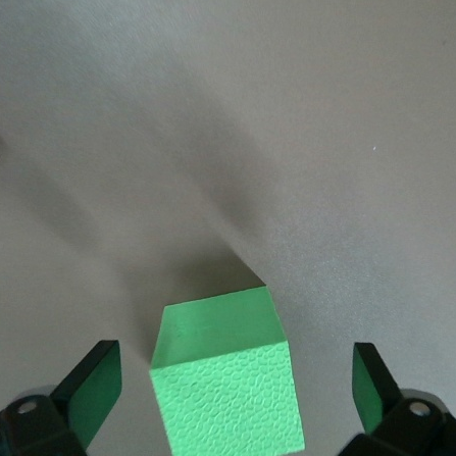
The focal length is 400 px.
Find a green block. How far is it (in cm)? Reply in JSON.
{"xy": [220, 373], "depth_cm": 16.9}
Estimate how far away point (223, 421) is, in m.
0.174
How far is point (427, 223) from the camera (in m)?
0.233
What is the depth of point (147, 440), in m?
0.243
